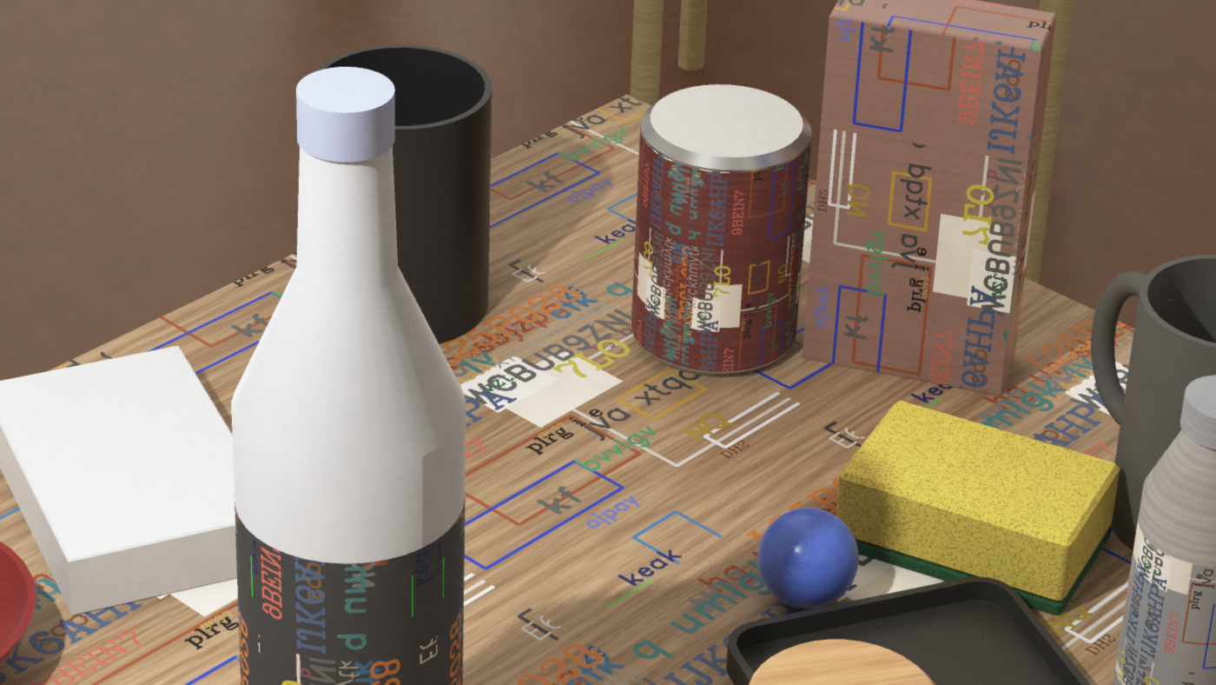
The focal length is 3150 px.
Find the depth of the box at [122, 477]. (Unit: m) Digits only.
1.26
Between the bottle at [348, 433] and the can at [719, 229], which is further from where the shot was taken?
can
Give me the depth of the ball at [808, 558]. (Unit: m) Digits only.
1.22
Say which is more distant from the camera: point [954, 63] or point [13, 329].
point [13, 329]
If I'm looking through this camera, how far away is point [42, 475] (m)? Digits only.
1.26
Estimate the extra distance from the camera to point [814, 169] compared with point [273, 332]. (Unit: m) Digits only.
2.24
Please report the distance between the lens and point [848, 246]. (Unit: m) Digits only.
1.37
